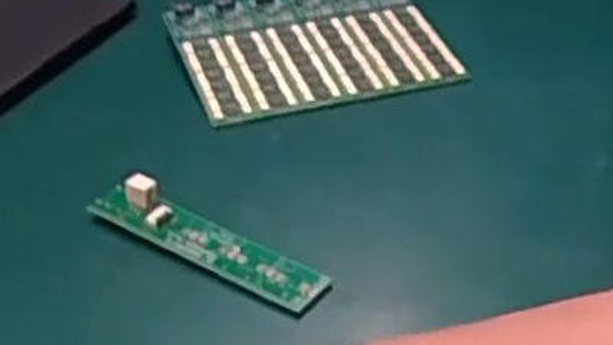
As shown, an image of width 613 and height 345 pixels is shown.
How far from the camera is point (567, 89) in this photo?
39.1 cm

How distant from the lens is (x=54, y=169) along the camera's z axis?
1.176 feet

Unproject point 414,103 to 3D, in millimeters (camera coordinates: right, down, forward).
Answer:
(41, -27, 390)

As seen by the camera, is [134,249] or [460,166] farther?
[460,166]

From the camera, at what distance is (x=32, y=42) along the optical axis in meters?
0.421

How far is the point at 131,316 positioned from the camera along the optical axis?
0.965 feet

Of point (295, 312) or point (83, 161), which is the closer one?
point (295, 312)

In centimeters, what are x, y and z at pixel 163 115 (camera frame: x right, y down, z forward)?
(-5.3, -2.1, 38.1)

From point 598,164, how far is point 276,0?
0.163 meters

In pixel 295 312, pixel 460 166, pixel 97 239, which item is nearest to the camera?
pixel 295 312

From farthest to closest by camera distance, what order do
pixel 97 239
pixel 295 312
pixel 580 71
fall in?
pixel 580 71 > pixel 97 239 > pixel 295 312

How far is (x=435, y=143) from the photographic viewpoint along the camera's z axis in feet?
1.216

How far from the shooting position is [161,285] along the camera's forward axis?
30.5cm

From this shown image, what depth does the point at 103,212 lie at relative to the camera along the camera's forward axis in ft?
1.072

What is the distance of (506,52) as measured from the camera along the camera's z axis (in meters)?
0.416

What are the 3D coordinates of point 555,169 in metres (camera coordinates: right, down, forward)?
(0.087, -0.001, 0.351)

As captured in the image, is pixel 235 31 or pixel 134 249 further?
pixel 235 31

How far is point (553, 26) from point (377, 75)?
9.1 cm

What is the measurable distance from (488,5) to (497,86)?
0.237 ft

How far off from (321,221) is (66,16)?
0.171 metres

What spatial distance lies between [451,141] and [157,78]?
0.117m

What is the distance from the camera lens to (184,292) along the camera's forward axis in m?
0.302

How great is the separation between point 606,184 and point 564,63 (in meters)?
0.078
